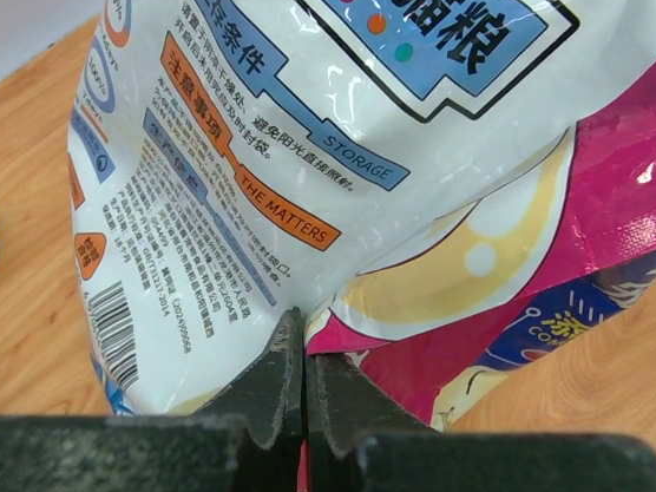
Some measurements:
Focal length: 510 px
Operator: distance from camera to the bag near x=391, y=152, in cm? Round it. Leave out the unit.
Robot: 11
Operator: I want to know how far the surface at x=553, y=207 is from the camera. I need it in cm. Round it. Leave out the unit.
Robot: 10
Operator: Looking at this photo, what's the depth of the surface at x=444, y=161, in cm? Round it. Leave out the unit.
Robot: 11
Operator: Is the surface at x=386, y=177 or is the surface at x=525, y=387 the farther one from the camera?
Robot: surface at x=525, y=387
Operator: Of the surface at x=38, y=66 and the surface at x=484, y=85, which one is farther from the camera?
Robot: surface at x=38, y=66
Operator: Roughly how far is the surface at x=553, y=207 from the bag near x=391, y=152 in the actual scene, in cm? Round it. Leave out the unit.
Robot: 4
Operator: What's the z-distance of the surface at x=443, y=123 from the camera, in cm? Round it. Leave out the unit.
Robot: 11
